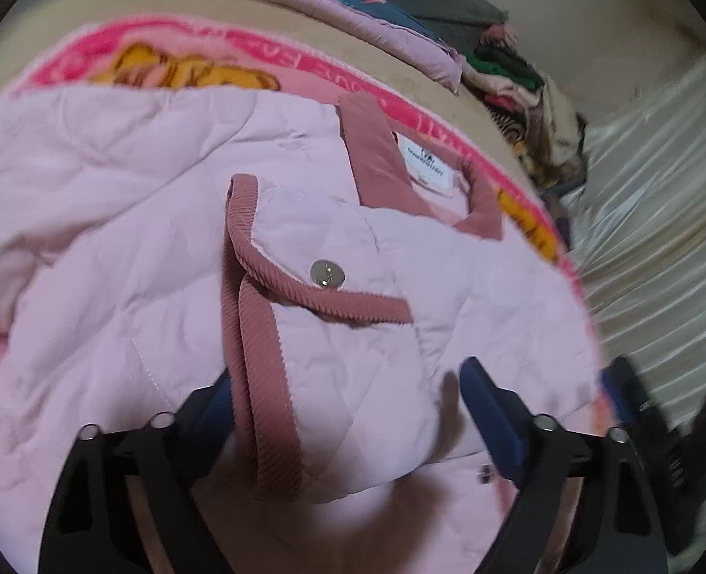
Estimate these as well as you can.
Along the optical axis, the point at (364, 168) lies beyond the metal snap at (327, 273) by 0.11m.
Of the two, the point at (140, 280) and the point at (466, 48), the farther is the point at (466, 48).
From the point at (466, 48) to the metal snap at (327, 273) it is 1.99m.
